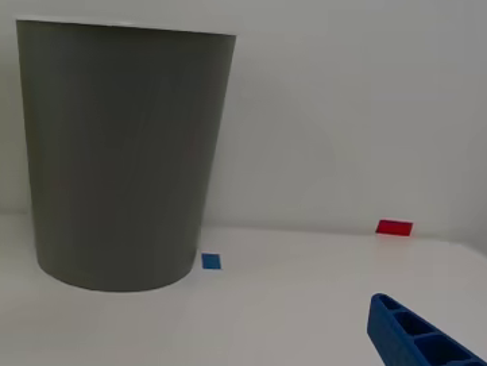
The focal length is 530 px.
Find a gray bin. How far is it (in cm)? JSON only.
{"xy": [123, 150], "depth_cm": 42.3}
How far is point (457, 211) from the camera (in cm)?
65.7
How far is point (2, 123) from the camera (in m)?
0.608
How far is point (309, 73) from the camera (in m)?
0.603
